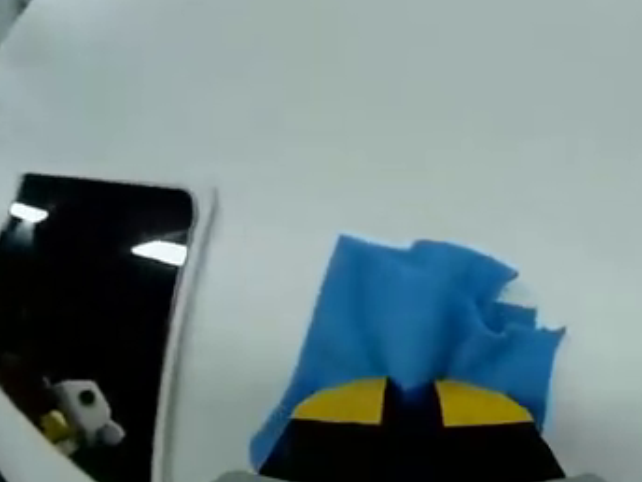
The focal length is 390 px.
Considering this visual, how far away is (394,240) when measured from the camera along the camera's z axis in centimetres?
14.5

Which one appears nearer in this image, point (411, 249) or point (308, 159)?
point (411, 249)

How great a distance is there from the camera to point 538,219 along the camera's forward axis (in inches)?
5.08

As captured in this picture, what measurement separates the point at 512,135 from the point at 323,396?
0.122m

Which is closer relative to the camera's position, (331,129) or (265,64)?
(331,129)

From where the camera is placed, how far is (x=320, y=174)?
0.541ft

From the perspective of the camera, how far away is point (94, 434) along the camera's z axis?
158 mm

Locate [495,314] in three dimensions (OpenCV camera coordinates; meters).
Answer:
(0.052, 0.023, 0.109)

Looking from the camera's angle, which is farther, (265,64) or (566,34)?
(265,64)

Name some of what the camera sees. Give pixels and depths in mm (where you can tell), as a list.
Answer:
- mirror [81,309]
- white table [517,47]: 154 mm
- blue cloth [417,318]: 109 mm

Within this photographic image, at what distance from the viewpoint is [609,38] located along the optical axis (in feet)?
0.455

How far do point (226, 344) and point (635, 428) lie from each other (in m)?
0.160

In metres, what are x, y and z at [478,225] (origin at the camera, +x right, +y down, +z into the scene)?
(0.058, -0.005, 0.136)

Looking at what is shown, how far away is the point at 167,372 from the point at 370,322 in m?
0.094

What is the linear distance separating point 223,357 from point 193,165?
96 millimetres

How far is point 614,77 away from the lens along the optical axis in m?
0.133

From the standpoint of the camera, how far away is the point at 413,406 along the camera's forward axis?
105 mm

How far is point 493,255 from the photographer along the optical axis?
13.1 centimetres
